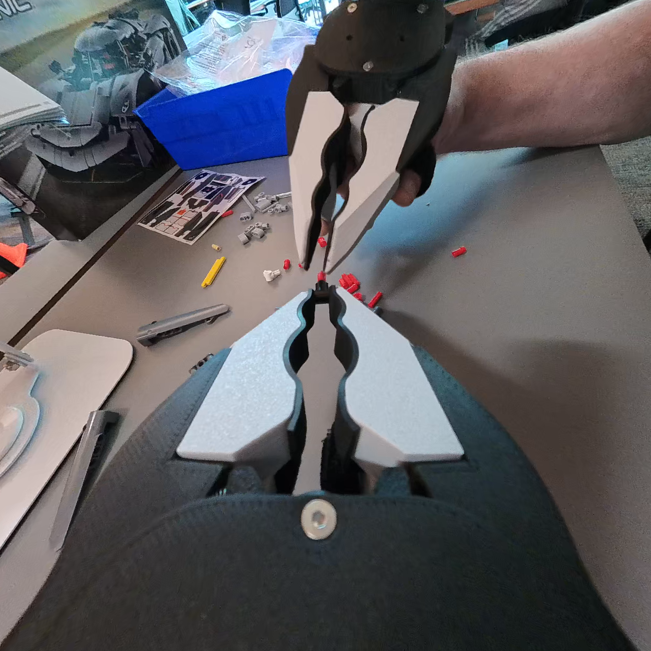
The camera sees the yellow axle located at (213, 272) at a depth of 30.3 cm.
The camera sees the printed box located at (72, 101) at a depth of 39.9 cm.
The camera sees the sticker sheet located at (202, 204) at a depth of 41.0 cm.
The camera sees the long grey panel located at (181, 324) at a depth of 26.0 cm.
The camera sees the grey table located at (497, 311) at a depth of 20.0 cm.
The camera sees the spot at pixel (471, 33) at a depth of 129.9 cm.
